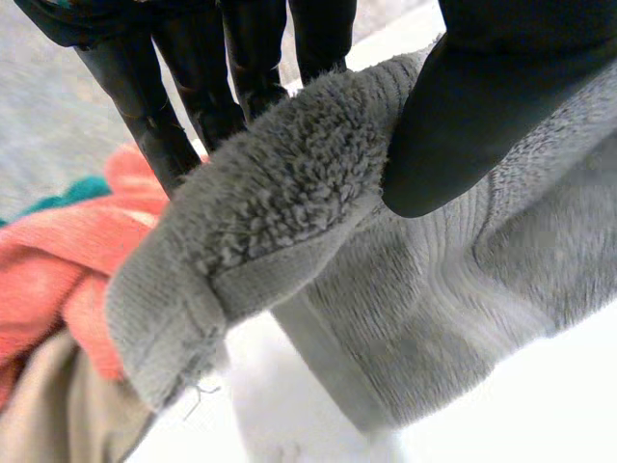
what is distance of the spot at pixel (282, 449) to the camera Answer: 0.198 metres
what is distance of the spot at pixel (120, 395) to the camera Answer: 0.226 metres
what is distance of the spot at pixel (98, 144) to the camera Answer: 0.600 metres
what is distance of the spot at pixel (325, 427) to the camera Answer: 0.197 metres
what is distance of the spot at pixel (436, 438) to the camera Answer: 0.170 metres
